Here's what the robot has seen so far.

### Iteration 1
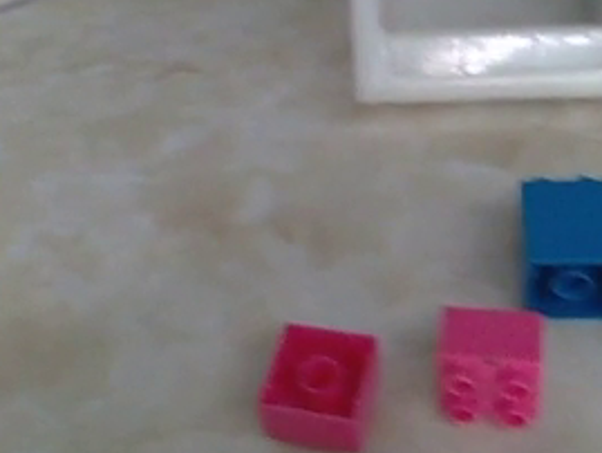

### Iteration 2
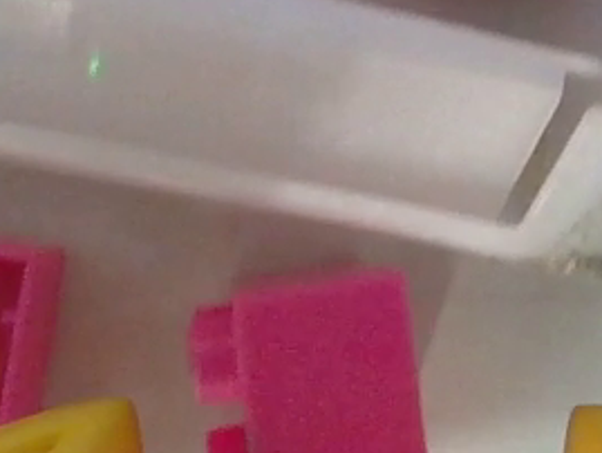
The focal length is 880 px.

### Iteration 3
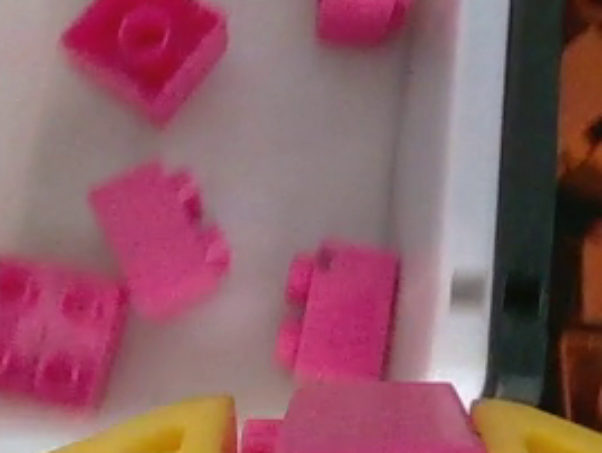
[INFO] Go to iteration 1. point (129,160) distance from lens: 39.7 cm
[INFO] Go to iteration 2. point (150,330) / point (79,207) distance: 2.0 cm
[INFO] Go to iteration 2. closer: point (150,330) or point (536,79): Point (536,79)
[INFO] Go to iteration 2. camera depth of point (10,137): 9.4 cm
